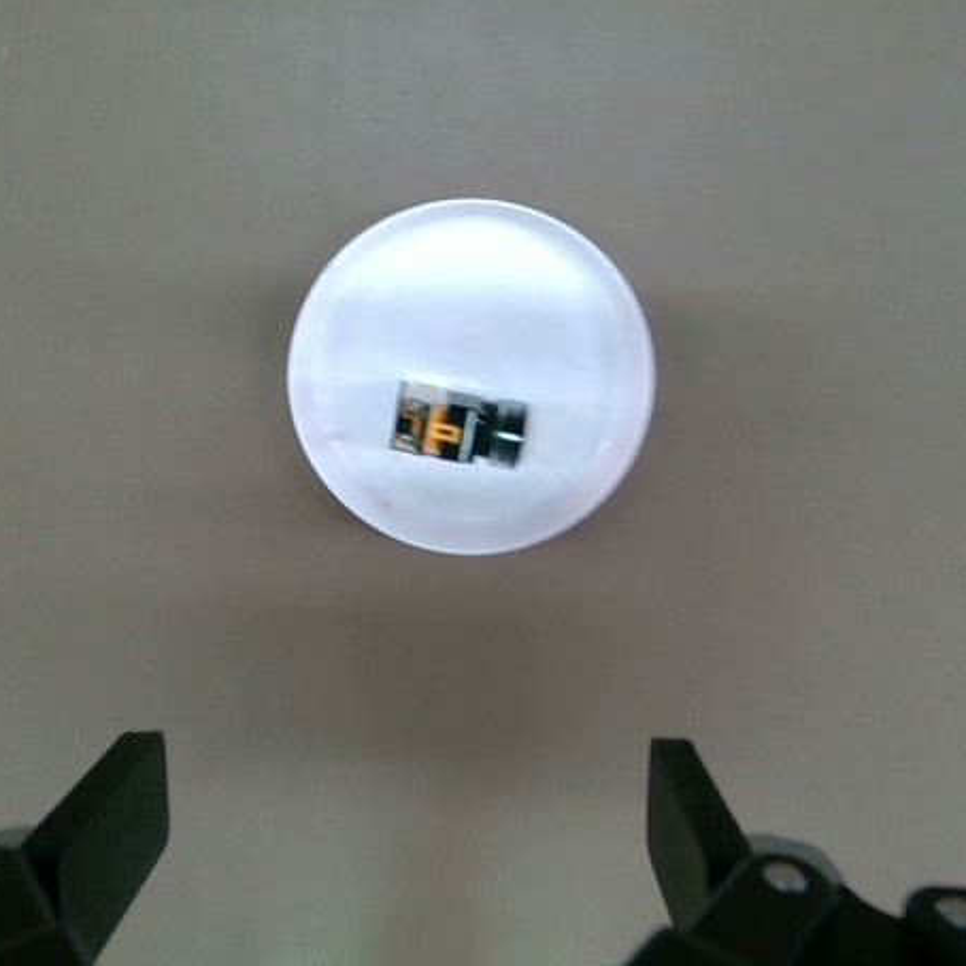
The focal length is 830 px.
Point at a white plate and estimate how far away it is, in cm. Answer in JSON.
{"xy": [479, 296], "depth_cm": 42.2}
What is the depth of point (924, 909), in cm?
9.7
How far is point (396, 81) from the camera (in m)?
0.393
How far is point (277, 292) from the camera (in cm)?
42.2
